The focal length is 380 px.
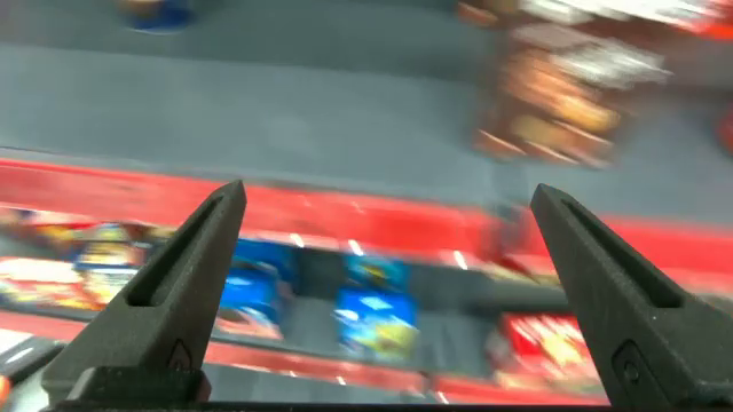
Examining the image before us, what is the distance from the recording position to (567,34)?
0.602ft

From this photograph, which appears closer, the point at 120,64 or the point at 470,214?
the point at 470,214

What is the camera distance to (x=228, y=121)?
0.938ft

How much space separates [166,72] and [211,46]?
0.053m

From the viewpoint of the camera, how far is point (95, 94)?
30.5cm

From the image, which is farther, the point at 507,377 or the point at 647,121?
the point at 507,377

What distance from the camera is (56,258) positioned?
0.480m

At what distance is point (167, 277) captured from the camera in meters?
0.085

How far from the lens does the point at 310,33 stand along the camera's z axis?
14.66 inches

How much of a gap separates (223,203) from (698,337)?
0.112m

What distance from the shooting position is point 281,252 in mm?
513

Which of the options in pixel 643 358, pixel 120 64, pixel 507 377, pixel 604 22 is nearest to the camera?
pixel 643 358

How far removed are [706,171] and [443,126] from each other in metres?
0.169

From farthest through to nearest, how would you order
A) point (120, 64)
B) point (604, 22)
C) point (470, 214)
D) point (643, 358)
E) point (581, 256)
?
point (120, 64) → point (470, 214) → point (604, 22) → point (581, 256) → point (643, 358)

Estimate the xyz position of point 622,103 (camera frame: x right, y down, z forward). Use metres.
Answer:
(0.140, -0.056, 0.203)

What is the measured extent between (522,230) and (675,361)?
17.0 cm

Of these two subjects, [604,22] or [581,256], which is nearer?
[581,256]

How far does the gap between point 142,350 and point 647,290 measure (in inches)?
4.07

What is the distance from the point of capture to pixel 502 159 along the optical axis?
25.0cm

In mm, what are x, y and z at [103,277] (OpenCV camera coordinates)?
(-338, 93, 481)

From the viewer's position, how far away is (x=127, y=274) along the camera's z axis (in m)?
0.469

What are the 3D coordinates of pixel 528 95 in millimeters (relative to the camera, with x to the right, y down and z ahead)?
(92, -62, 210)

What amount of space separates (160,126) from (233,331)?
1.083ft
